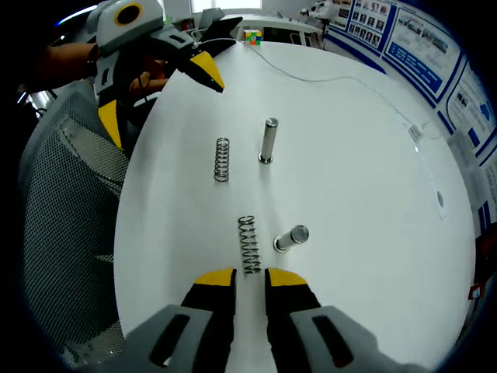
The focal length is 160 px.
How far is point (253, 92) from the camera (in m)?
0.244
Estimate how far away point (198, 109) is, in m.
0.222
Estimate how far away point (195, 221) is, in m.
0.152
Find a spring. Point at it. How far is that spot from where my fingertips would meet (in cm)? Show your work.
Where the fingertips would meet: at (256, 266), depth ≈ 12.5 cm
Spring: at (247, 235), depth ≈ 14.8 cm
Ahead = object depth − fingertip depth = 14.8 − 12.5 = 2.3 cm
Right of the fingertips ≈ -0.8 cm
Down from the fingertips ≈ -2.2 cm
Straight-line distance = √(ahead² + right² + down²) = √(2.3² + (-0.8)² + (-2.2)²) = 3.3 cm
